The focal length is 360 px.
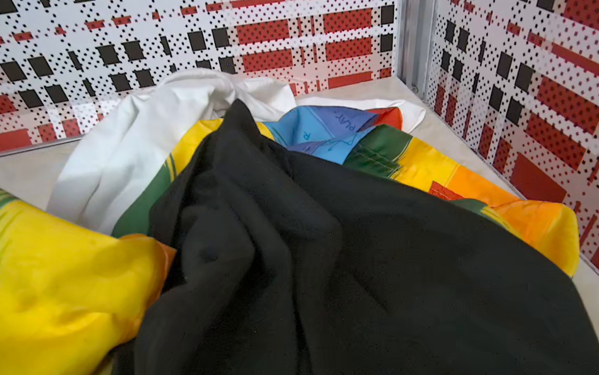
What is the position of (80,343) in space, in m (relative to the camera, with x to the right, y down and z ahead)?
(-0.074, 0.050, 0.123)

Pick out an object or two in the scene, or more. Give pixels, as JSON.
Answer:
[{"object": "black garment", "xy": [361, 322]}]

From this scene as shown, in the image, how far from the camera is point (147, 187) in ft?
0.75

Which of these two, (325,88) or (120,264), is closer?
(120,264)

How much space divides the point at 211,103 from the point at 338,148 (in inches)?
4.52

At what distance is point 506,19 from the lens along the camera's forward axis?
35.6cm

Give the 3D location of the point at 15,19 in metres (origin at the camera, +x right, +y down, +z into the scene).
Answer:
(-0.317, -0.174, 0.444)

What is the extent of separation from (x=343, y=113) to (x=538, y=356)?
233 millimetres

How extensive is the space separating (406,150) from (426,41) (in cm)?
27.5

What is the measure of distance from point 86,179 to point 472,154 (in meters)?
0.33

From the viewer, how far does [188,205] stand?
0.19m

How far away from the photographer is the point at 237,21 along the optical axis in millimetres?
487

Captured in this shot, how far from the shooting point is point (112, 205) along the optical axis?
226mm

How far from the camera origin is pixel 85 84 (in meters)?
0.50

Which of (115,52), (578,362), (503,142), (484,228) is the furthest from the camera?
(115,52)

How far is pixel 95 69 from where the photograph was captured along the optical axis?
0.49m

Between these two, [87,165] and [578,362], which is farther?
[87,165]

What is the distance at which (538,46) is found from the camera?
0.32 metres
